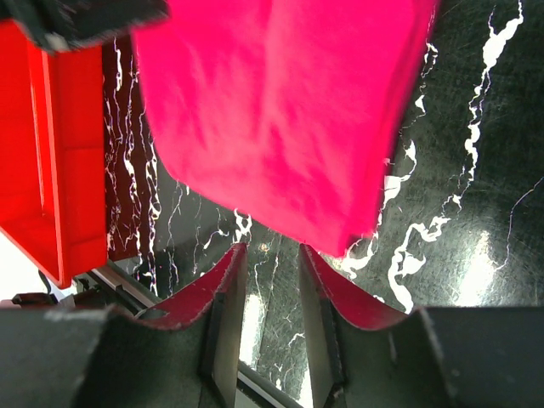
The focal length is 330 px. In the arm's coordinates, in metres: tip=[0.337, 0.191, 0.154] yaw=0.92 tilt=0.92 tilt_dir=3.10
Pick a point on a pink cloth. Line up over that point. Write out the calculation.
Pink cloth: at (276, 98)
Going straight down, the gripper lands at: (382, 208)
Offset right in the image ~ -0.077 m
Offset up in the image ~ 0.087 m
Image right, in the arm's axes = (cos(yaw), sin(yaw)) = (cos(0.92), sin(0.92)) = (0.606, 0.796)
Image up, in the arm's axes = (-sin(yaw), cos(yaw)) = (-0.796, 0.606)
Move = offset right * image right + offset up * image up = -0.077 * (0.606, 0.796) + 0.087 * (-0.796, 0.606) = (-0.116, -0.009) m
Goal = tip + move = (0.337, 0.191) + (-0.116, -0.009) = (0.221, 0.182) m
Distance to move = sqrt((-0.116)**2 + (-0.009)**2) = 0.116 m
Already lined up (within 0.02 m)? 0.116 >= 0.02, so no
